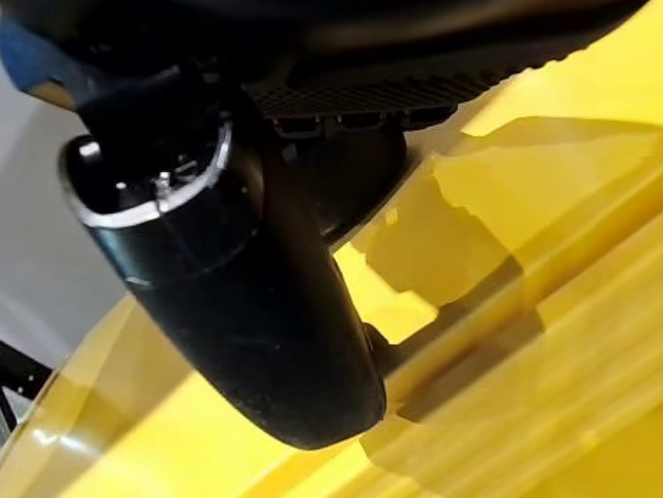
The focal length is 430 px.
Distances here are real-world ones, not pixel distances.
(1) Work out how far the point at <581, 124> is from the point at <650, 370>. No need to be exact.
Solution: 80 mm
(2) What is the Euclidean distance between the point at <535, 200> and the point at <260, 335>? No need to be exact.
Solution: 99 mm
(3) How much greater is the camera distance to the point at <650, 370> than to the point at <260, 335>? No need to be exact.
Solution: 33 mm
